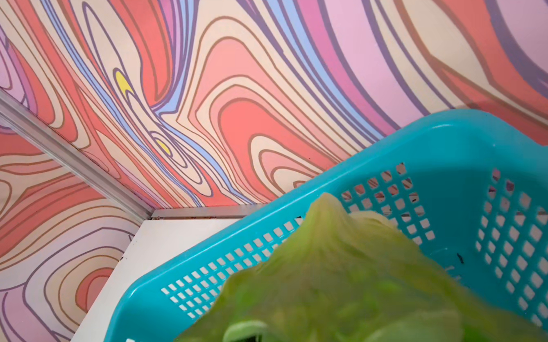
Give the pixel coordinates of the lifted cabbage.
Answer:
(341, 310)

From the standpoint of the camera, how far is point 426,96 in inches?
9.27

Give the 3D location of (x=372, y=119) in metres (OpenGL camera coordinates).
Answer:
(0.092, 0.044, -0.267)

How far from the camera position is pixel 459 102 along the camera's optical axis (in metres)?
0.230

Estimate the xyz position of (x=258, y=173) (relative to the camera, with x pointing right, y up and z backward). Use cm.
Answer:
(-2.4, -0.5, -39.7)

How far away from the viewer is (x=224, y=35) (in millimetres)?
262

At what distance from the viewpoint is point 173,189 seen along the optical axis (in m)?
0.540

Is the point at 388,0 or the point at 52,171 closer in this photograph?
the point at 388,0

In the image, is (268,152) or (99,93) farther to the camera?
(99,93)

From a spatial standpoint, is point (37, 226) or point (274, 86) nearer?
point (274, 86)

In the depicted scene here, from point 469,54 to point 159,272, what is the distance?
30.8 centimetres

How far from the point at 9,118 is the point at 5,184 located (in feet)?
0.371

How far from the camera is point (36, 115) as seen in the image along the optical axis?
1.680 ft

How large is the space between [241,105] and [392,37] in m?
0.162

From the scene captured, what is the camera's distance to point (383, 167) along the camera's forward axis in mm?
203

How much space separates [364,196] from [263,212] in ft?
0.270

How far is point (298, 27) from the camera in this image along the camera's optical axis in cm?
23.3

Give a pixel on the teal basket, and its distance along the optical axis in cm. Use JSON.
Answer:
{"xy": [434, 131], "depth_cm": 18.7}

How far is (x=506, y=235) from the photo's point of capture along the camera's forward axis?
0.567 ft
